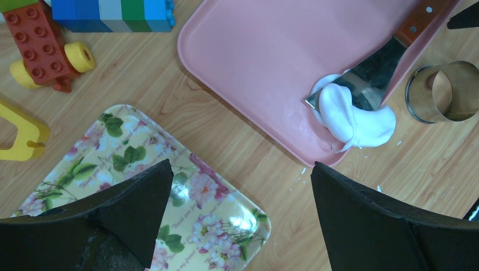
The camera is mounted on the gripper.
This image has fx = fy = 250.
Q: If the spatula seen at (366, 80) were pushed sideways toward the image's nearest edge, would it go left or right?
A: right
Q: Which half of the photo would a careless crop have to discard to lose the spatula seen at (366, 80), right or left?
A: right
